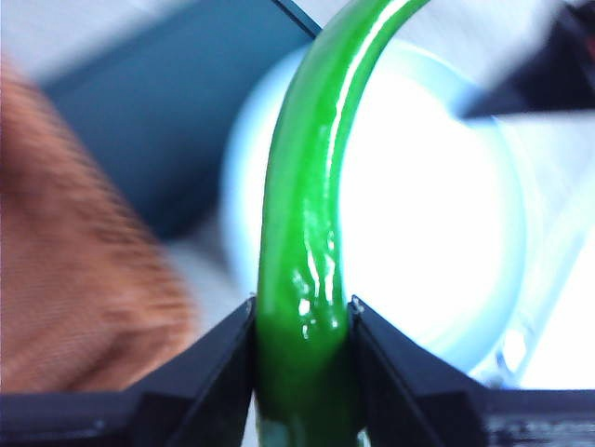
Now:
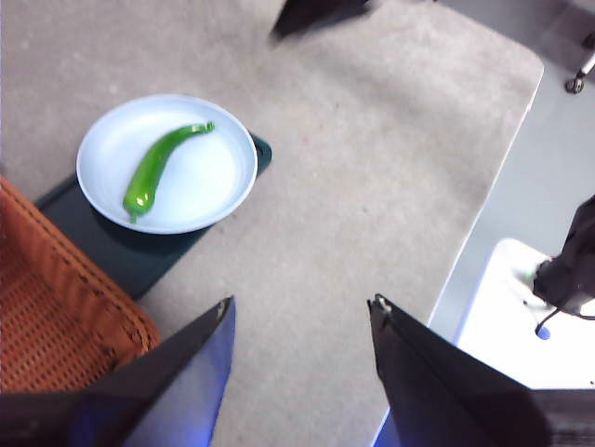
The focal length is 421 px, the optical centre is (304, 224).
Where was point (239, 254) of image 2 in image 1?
hidden
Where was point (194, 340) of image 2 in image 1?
on the gripper
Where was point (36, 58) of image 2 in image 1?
out of view
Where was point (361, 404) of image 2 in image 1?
hidden
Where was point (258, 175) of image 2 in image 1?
hidden
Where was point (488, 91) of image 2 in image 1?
out of view
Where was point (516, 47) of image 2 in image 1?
out of view
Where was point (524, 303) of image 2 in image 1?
out of view
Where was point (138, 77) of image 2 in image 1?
out of view
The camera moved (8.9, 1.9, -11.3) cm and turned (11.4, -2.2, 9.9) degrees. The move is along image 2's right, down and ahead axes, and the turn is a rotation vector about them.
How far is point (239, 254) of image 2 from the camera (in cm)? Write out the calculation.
In image 1: hidden, so can't triangulate
Depth ≈ 47.9 cm
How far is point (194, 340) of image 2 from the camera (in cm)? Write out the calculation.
In image 1: it moves with the camera, so can't triangulate
Depth ≈ 9.9 cm
